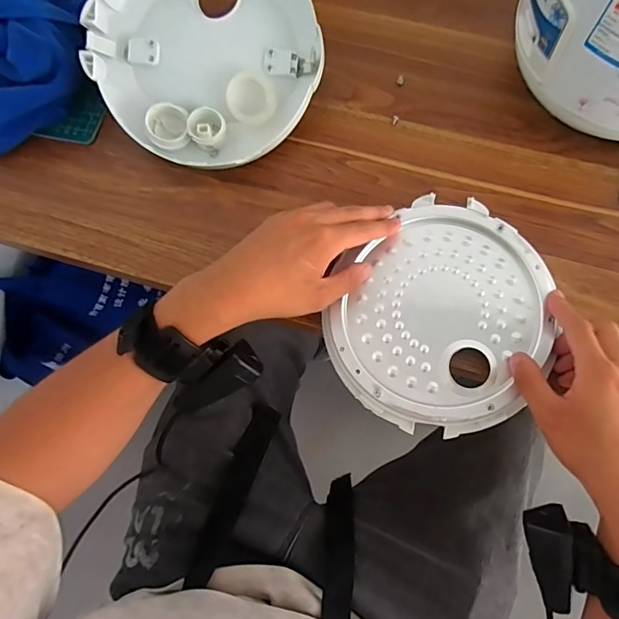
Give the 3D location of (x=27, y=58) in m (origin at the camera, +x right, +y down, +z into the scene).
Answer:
(-0.250, -0.225, 0.432)

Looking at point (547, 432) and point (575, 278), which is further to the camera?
point (575, 278)

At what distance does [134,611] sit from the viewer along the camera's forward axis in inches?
12.81

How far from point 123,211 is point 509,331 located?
1.218 feet

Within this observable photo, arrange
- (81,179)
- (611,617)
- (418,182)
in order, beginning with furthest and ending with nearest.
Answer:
1. (81,179)
2. (418,182)
3. (611,617)

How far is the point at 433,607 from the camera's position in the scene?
435 millimetres

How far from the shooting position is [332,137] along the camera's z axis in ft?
1.437

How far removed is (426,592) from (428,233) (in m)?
0.371

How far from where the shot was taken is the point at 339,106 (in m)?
0.444

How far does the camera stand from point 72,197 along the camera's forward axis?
17.80 inches

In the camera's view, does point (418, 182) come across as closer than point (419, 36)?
Yes

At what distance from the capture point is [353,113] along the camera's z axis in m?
0.441

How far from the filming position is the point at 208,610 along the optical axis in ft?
1.152

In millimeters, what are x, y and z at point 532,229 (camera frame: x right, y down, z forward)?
(204, -72, 382)

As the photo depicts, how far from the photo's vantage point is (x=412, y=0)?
489mm

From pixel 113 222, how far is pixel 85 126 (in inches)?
4.40

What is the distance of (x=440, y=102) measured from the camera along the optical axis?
0.437m

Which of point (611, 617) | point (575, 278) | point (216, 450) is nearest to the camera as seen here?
point (611, 617)

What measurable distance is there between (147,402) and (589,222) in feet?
1.323

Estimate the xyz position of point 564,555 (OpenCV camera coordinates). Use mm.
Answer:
(175, 168, 278)

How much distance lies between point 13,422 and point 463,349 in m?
0.331

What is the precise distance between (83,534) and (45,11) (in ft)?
1.936

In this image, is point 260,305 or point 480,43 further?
point 480,43
